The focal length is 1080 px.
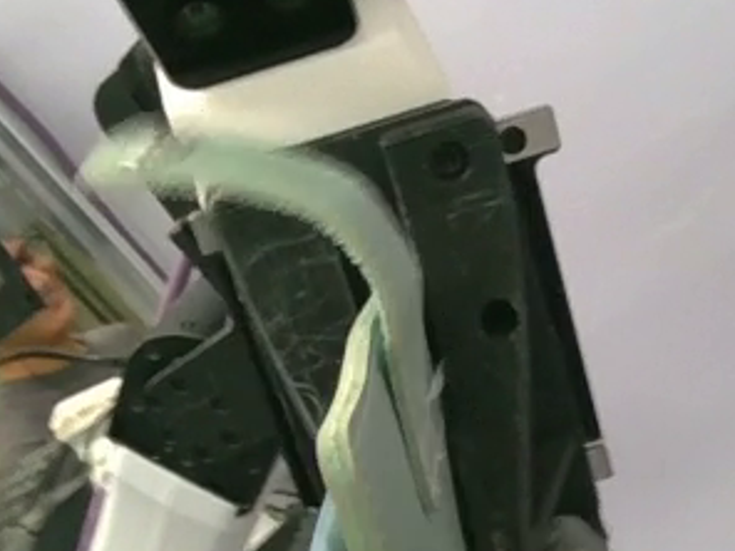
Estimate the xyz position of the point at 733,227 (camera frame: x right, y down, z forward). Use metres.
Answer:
(0.216, -0.028, 0.623)

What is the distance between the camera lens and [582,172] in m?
0.64

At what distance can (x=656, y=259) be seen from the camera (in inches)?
25.45

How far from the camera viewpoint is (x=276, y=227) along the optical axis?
21.0cm

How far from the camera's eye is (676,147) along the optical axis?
613 millimetres

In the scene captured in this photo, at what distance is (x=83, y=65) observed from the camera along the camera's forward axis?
69.9 centimetres

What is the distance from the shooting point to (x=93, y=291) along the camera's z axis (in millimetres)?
758

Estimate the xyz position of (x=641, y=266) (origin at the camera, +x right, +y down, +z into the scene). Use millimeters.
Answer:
(169, -5, 652)

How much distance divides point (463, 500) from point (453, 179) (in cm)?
6.2

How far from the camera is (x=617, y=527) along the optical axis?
29.57 inches

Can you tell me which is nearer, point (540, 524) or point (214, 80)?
point (540, 524)

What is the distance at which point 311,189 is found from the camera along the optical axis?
20.2cm

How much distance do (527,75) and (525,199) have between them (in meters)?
0.40

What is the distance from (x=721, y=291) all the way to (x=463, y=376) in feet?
1.60

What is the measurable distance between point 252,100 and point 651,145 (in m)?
0.43

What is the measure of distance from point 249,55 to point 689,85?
0.42 m

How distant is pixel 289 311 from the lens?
211 millimetres

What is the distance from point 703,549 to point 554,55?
0.37 meters

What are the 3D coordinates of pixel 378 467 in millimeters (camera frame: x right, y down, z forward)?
(2, 25, 137)
